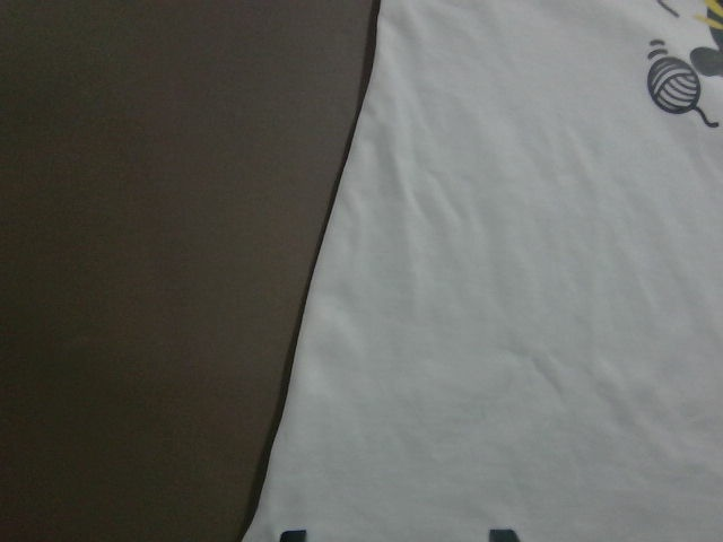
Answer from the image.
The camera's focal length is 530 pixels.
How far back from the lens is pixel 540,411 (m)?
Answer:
0.212
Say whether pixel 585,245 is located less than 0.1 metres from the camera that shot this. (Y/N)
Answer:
N
